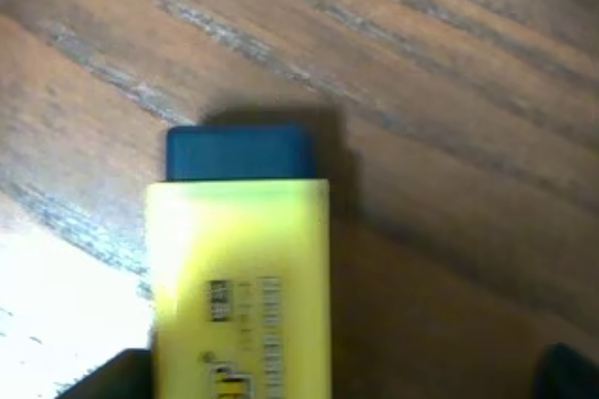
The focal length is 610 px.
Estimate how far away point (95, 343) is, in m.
0.103
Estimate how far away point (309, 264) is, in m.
0.093
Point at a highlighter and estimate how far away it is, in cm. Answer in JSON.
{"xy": [236, 207], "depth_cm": 9.0}
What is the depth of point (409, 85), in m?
0.105
